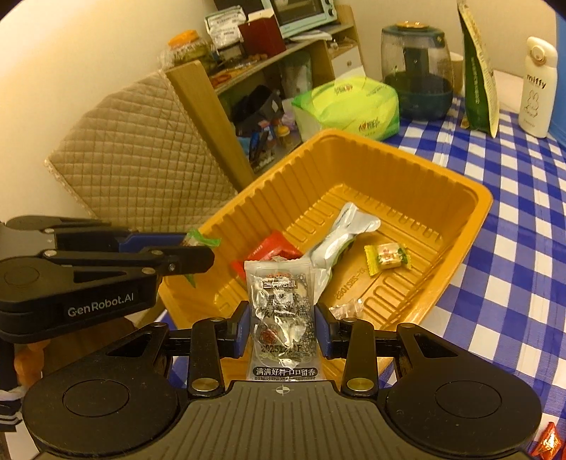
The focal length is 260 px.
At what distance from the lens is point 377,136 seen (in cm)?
34.4

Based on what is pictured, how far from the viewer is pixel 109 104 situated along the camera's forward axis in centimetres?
53.4

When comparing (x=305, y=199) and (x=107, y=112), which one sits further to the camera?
(x=107, y=112)

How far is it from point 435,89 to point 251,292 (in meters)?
0.41

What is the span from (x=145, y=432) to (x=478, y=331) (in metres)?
0.25

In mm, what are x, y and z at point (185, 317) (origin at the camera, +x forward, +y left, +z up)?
(204, 80, -60)

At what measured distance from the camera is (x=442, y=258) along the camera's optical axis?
0.626ft

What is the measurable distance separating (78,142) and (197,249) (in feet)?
2.14

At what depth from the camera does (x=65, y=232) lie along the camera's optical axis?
123 millimetres

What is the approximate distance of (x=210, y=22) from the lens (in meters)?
0.76

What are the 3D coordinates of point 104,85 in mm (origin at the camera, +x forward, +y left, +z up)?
(639, 615, 552)

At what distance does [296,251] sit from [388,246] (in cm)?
9.2

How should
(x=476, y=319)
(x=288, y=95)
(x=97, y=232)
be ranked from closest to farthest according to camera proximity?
(x=97, y=232)
(x=476, y=319)
(x=288, y=95)

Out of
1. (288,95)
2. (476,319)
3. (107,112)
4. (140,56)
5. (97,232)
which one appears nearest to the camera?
(97,232)

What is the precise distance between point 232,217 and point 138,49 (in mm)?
913

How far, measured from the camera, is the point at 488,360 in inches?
6.29

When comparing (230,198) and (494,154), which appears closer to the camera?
(494,154)

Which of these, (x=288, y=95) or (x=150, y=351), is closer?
(x=150, y=351)

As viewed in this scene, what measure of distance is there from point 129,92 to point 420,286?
0.79 metres

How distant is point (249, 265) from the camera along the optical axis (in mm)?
148

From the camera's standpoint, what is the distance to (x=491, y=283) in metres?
0.20

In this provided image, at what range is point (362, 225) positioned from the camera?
0.829 feet

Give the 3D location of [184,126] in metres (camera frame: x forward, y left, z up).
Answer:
(0.709, 0.295, 0.360)
